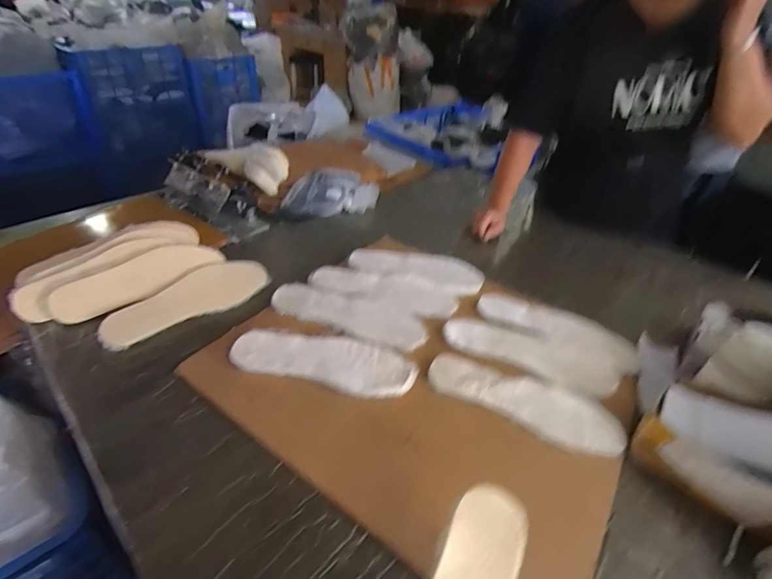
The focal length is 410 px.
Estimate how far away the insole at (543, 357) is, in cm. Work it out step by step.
Edge pixels: (445, 325), (620, 382)
Real span ≈ 31.2 cm
Span in pixels = √((620 - 445)² + (382 - 325)²) = 184 px
Distance from the camera = focal length × real span / span in pixels = 410 × 31.2 / 184 = 69.5 cm
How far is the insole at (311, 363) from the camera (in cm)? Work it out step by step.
Edge pixels: (236, 341), (415, 381)
Real span ≈ 29.1 cm
Span in pixels = √((415 - 236)² + (381 - 341)²) = 183 px
Distance from the camera = focal length × real span / span in pixels = 410 × 29.1 / 183 = 65.2 cm
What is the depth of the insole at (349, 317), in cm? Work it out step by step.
Edge pixels: (275, 291), (427, 338)
Real span ≈ 28.9 cm
Span in pixels = √((427 - 275)² + (338 - 291)²) = 159 px
Distance from the camera = focal length × real span / span in pixels = 410 × 28.9 / 159 = 74.5 cm
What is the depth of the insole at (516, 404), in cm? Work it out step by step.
Edge pixels: (428, 371), (626, 441)
Real span ≈ 31.9 cm
Span in pixels = √((626 - 428)² + (441 - 371)²) = 210 px
Distance from the camera = focal length × real span / span in pixels = 410 × 31.9 / 210 = 62.3 cm
